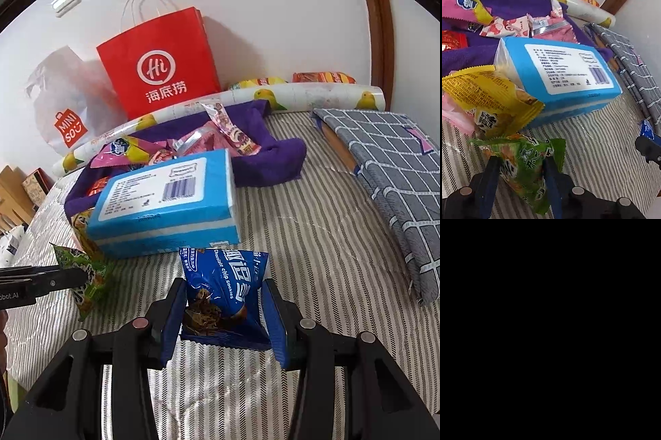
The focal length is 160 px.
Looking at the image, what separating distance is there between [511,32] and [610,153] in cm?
23.4

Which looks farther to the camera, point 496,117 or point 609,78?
point 609,78

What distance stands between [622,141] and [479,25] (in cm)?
30.0

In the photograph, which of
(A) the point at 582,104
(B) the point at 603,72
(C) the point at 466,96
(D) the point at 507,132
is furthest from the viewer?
(B) the point at 603,72

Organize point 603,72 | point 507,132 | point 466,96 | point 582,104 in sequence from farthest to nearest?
1. point 603,72
2. point 582,104
3. point 507,132
4. point 466,96

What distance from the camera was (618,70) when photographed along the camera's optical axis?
14.89 inches

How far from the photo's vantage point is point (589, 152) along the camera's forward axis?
0.670 ft

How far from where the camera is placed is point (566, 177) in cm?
9.1

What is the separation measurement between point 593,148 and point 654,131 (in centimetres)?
21.3

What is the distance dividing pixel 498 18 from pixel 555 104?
0.186m

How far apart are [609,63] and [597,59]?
0.624ft

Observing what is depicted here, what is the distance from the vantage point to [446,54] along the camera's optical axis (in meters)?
0.130

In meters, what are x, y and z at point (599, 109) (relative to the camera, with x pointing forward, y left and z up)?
(0.247, -0.077, 0.002)

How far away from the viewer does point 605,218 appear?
66 mm

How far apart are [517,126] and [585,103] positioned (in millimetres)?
92

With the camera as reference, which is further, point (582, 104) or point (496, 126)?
point (582, 104)

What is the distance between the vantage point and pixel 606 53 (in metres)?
0.292

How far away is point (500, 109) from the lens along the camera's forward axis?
0.114 metres

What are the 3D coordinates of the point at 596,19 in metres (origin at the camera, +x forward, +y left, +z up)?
(0.482, -0.170, 0.312)

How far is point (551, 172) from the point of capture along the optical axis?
9.6 centimetres

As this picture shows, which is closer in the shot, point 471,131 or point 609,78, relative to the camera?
point 471,131

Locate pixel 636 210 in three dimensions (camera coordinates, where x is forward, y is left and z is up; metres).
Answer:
(0.060, -0.046, -0.048)

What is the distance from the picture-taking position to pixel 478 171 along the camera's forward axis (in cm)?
12.7
